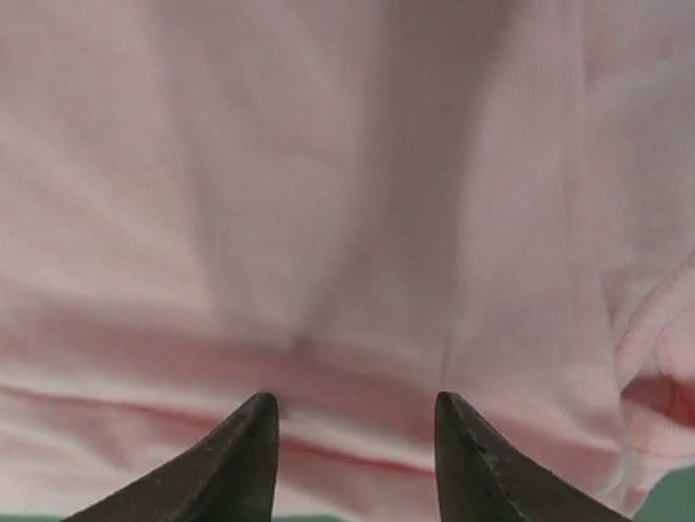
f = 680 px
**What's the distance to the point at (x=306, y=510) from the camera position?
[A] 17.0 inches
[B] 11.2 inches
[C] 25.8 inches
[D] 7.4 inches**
D

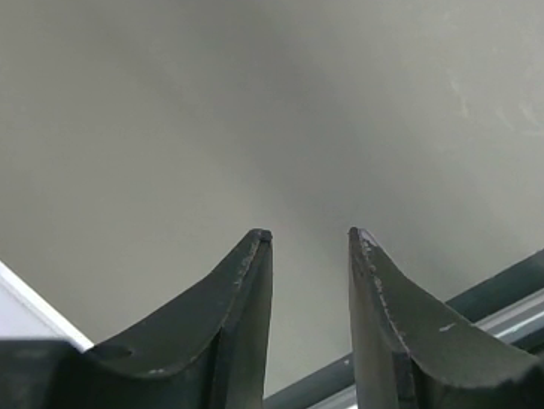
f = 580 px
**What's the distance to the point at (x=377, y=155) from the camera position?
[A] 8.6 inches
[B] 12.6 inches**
B

